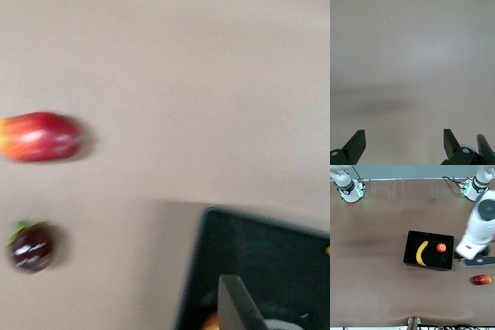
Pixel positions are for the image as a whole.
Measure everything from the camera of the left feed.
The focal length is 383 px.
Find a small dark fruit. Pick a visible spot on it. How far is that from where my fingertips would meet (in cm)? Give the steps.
Where the fingertips would meet: pixel (106, 295), depth ≈ 16.4 cm
Small dark fruit: pixel (31, 245), depth ≈ 47.3 cm
Ahead = object depth − fingertip depth = 47.3 − 16.4 = 30.9 cm
Right of the fingertips ≈ -11.3 cm
Down from the fingertips ≈ 5.5 cm
Total distance = √(ahead² + right² + down²) = √(30.9² + (-11.3)² + 5.5²) = 33.4 cm
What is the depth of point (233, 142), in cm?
48.2
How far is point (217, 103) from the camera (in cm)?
48.5
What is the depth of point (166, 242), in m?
0.496
